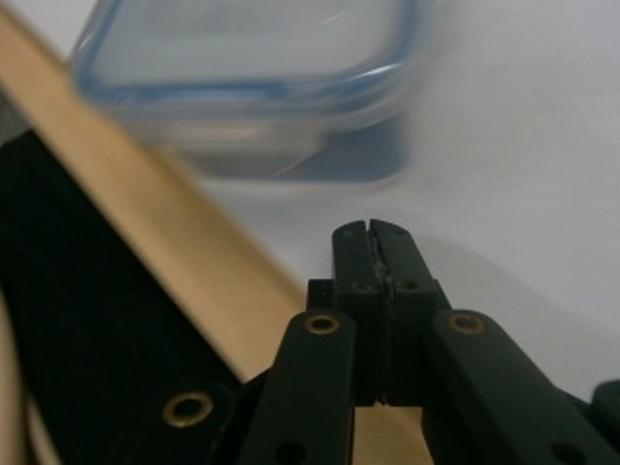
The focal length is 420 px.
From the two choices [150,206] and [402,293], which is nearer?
[402,293]

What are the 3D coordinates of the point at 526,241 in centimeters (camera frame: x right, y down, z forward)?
(6.6, 0.3, 12.4)

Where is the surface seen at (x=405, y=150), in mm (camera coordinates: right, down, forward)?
(34, -29, 146)

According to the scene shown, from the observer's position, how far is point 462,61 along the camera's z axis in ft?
0.50

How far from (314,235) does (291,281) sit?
18 millimetres

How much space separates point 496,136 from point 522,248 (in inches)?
1.58

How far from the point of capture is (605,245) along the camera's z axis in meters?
0.12

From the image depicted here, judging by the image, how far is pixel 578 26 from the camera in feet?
0.47

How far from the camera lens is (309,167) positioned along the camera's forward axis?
0.15 m

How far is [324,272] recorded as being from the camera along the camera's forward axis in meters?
0.13

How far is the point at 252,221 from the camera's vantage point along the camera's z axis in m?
0.15

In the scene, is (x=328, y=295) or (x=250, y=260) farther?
(x=250, y=260)

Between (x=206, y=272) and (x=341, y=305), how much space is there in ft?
0.28

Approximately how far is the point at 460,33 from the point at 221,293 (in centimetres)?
13.1

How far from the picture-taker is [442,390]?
6.2 centimetres

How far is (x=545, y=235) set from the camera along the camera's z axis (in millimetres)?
123

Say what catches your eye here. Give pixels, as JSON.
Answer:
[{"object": "small box", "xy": [252, 76]}]

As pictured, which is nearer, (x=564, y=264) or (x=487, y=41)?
(x=564, y=264)
